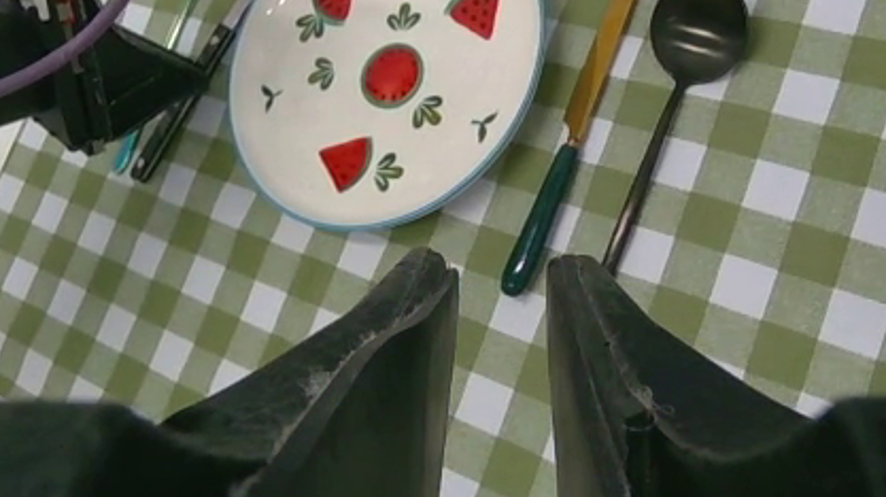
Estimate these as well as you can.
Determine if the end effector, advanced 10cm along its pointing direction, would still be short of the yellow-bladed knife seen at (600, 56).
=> Yes
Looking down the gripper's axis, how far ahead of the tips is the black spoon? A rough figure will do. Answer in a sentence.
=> The gripper's remaining advance to be level with the black spoon is 23cm.
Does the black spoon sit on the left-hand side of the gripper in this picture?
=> No
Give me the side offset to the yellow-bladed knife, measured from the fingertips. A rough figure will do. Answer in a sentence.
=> For the fingers to line up with the yellow-bladed knife, the hand should shift 5cm to the right.
